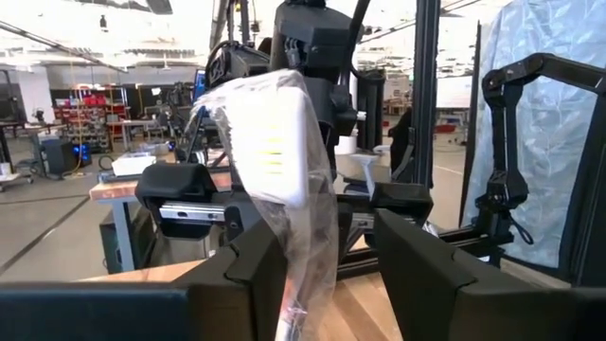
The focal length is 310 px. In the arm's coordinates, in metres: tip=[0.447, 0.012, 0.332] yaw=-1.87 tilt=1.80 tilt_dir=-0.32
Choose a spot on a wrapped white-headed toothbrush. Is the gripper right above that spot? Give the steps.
Wrapped white-headed toothbrush: at (275, 142)
Spot straight below the gripper: (335, 253)
Gap right in the picture ≈ -0.015 m
Gap up in the picture ≈ -0.035 m (measured parallel to the ground, though from here the point appears above the landing spot)
Picture right, in the arm's axes = (cos(yaw), sin(yaw)) = (cos(-1.87), sin(-1.87)) = (-0.295, -0.956)
Picture up, in the arm's axes = (-sin(yaw), cos(yaw)) = (0.956, -0.295)
Move = gap right · picture right + gap up · picture up = -0.015 · (-0.295, -0.956) + (-0.035) · (0.956, -0.295) = (-0.029, 0.025) m
New position = tip + move = (0.447, 0.012) + (-0.029, 0.025) = (0.418, 0.037) m
Distance to move = √((-0.029)² + 0.025²) = 0.038 m
Lined up (within 0.02 m)? 0.038 ≥ 0.02, so no
